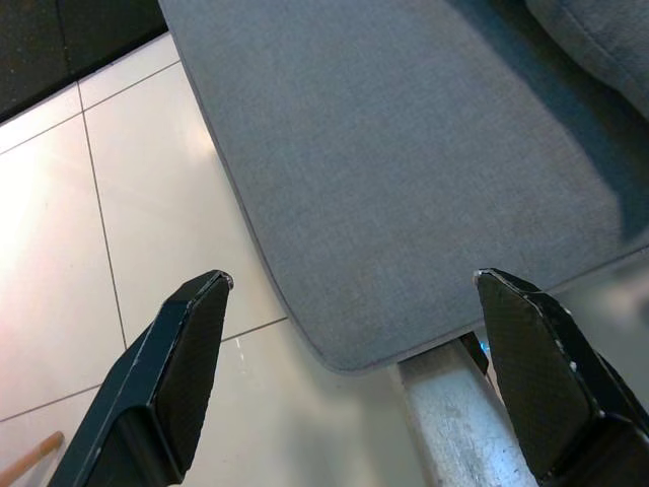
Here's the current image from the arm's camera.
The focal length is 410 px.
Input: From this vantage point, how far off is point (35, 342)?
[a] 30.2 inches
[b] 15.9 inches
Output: a
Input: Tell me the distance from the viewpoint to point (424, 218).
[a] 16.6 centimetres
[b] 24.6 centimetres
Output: b
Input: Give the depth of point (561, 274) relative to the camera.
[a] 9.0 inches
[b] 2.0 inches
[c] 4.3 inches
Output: a
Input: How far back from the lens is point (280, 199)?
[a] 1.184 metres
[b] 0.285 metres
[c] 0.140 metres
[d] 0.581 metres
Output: b
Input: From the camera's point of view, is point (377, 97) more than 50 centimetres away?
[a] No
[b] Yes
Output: a
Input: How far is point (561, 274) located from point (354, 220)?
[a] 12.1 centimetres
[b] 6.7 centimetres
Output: a
